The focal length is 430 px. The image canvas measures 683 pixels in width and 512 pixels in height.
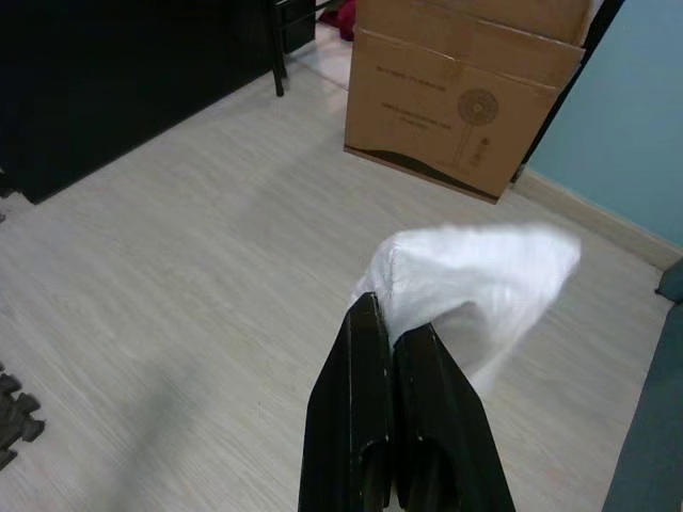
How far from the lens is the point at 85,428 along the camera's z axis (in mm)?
726

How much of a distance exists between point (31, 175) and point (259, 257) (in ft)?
1.675

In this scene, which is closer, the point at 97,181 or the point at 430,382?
the point at 430,382

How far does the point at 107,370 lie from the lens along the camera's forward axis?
781 millimetres

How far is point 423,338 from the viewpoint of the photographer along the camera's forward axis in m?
0.080

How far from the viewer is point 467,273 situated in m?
0.098

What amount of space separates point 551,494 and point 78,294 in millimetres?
942

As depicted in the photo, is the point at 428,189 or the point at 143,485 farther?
the point at 428,189

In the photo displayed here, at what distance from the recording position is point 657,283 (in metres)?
0.951

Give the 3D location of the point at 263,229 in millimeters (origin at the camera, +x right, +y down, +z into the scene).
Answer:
(-172, -46, 960)

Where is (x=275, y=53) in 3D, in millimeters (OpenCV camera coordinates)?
(-169, -509, 1127)

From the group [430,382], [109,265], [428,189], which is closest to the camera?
[430,382]

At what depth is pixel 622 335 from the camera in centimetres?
88.6

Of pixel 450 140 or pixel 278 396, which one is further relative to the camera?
pixel 450 140

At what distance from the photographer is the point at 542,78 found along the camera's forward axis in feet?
2.563

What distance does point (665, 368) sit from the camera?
2.740ft

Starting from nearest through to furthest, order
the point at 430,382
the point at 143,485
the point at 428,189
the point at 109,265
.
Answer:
the point at 430,382 < the point at 143,485 < the point at 109,265 < the point at 428,189

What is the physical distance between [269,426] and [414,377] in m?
0.737

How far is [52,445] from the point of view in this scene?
0.711 m

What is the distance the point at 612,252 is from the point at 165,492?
100.8cm

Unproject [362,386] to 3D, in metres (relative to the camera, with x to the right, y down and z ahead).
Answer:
(0.003, 0.022, 0.070)

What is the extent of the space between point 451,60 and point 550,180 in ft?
1.294

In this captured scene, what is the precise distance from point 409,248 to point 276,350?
29.70 inches
